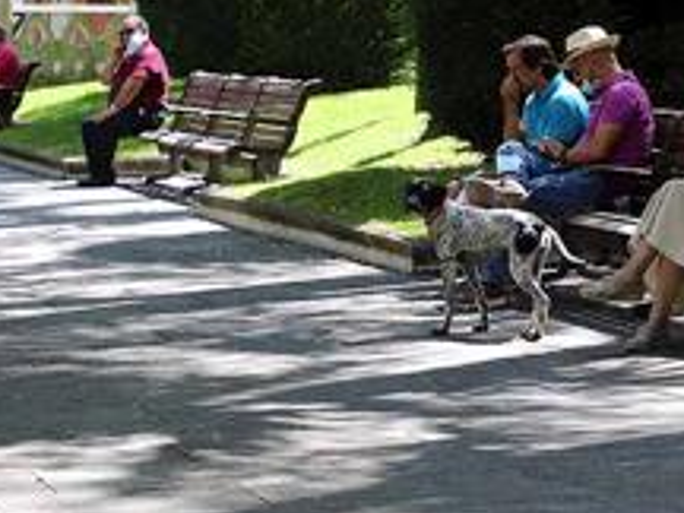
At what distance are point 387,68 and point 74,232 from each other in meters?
12.0

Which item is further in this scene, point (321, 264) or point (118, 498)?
point (321, 264)

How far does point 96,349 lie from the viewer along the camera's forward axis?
12142mm

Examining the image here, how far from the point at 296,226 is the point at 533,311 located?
5710 mm

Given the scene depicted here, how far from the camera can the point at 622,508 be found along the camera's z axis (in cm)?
834

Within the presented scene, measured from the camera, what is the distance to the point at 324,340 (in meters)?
12.5

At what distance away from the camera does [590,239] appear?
45.2 feet

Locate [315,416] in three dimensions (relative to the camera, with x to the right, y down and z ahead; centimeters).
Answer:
(-10, 61, 1018)

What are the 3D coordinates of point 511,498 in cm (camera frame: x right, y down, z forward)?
(53, 76, 850)

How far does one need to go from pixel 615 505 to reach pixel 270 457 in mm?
1403

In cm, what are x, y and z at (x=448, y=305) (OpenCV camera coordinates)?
(49, 23, 1256)

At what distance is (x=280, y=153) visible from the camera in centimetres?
2126

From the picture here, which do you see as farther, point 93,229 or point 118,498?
point 93,229

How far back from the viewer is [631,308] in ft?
43.5

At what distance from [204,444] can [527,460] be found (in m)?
1.17

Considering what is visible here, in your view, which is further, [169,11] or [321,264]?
[169,11]

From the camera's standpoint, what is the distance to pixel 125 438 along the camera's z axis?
9670mm

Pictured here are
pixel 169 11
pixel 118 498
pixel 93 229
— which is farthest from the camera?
pixel 169 11

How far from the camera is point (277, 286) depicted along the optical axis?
1495 cm

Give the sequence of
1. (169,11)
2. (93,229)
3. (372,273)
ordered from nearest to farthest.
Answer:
(372,273) → (93,229) → (169,11)

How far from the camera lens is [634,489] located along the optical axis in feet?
28.4

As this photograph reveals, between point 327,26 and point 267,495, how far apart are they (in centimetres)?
2126

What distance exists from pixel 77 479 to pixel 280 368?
2.80 m
